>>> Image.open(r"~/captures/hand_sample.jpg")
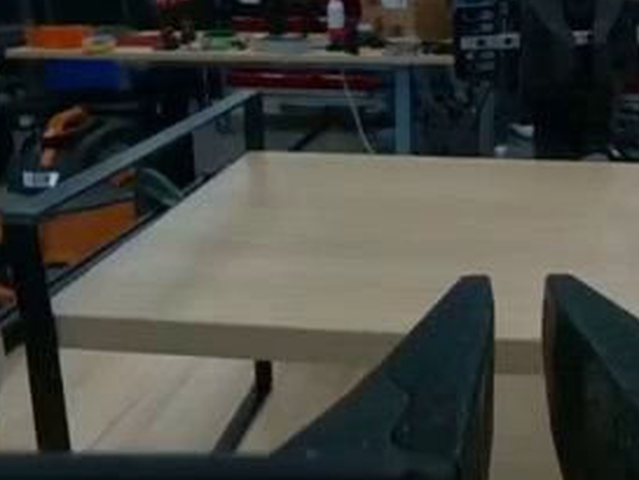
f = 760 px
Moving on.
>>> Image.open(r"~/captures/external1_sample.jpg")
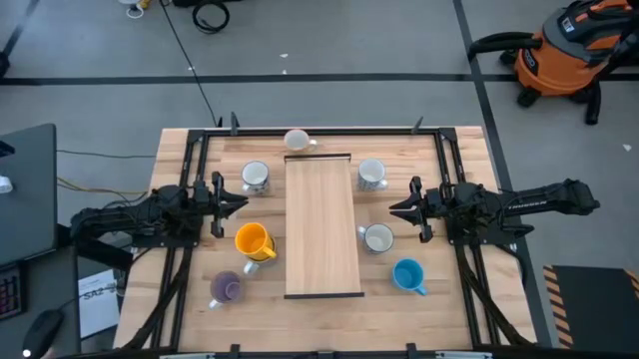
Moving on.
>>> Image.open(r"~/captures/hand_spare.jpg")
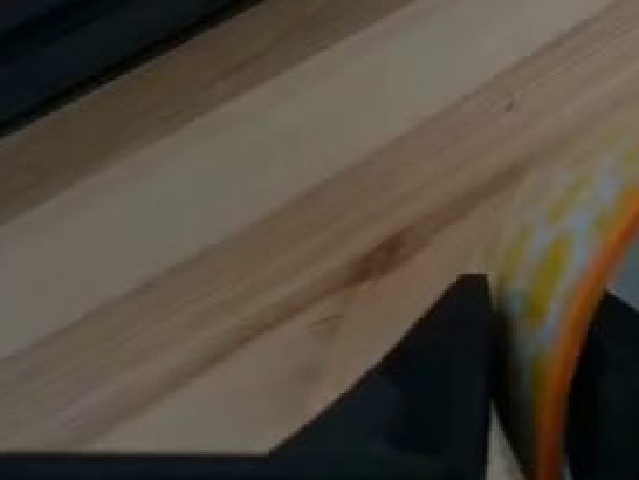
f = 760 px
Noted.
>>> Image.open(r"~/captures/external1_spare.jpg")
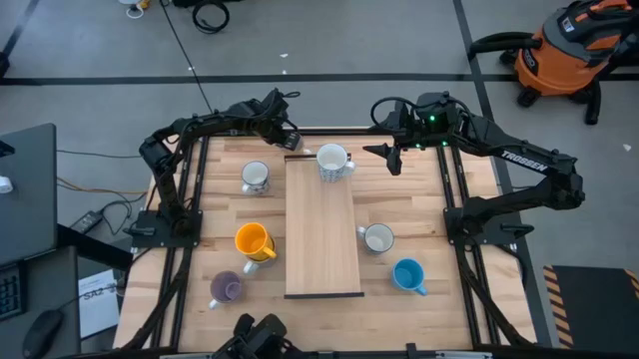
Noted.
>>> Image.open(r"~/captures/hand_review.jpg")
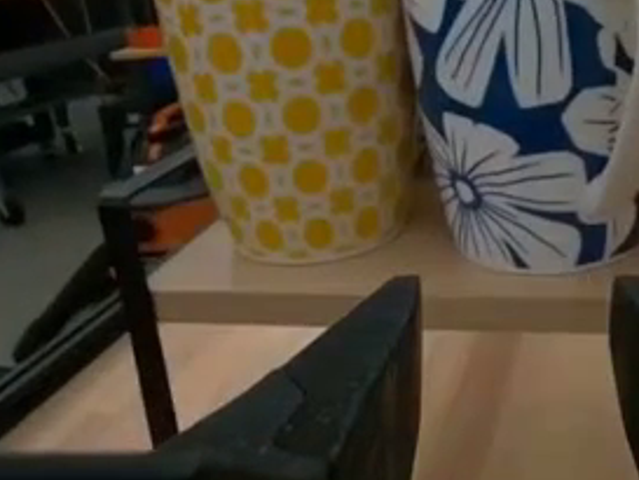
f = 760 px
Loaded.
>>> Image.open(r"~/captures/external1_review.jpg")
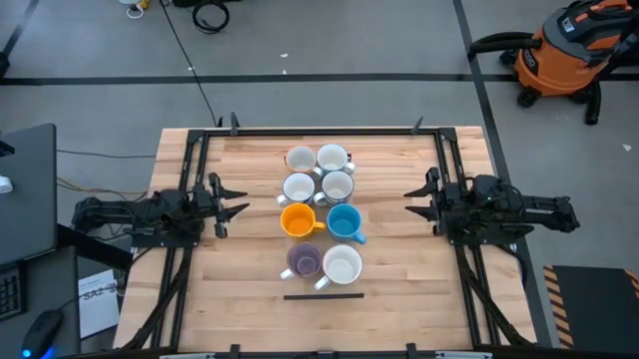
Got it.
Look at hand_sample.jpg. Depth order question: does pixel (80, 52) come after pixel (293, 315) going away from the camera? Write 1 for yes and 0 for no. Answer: 1
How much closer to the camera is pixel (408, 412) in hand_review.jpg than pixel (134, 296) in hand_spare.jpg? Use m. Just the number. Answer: 0.09
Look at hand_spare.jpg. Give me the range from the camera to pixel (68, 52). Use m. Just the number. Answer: 0.17
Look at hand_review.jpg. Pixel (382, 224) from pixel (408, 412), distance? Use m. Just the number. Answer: 0.18
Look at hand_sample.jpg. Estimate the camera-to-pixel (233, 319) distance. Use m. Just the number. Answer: 0.25
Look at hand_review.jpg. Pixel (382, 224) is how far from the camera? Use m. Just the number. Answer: 0.27
